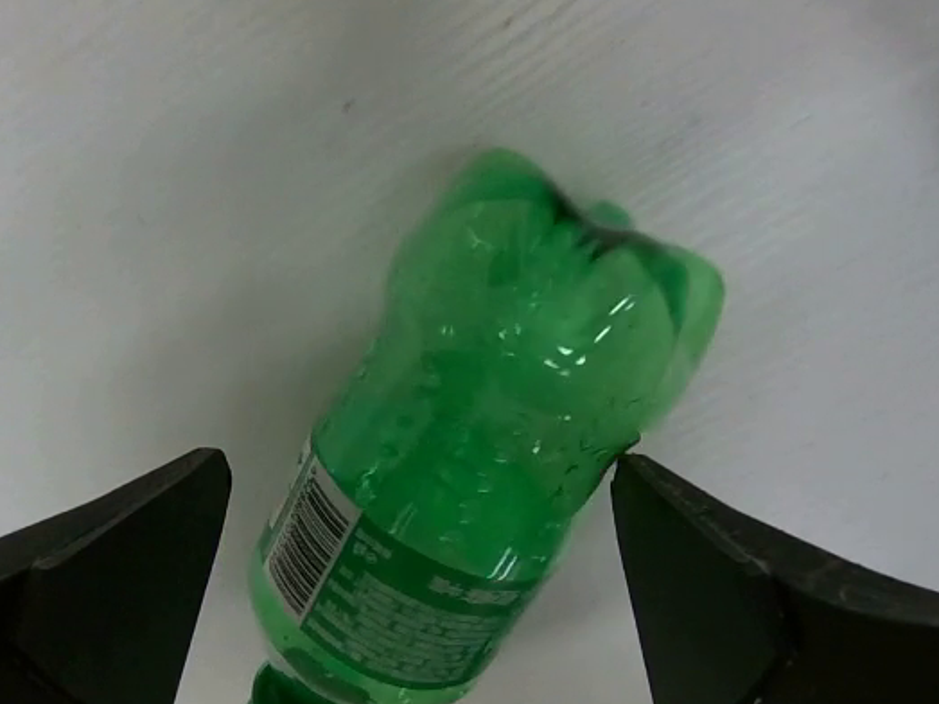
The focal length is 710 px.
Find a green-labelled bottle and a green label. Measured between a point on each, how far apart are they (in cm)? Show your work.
Green-labelled bottle: at (546, 329), depth ≈ 12.3 cm
Green label: at (417, 624), depth ≈ 12.7 cm
Gap in the image plane ≈ 5.7 cm
Depth gap = 12.7 - 12.3 = 0.4 cm
Distance = √(gap in the image plane² + depth gap²) = √(5.7² + 0.4²) = 5.7 cm
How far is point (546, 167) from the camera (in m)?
0.15
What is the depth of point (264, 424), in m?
0.18
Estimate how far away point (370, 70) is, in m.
0.14
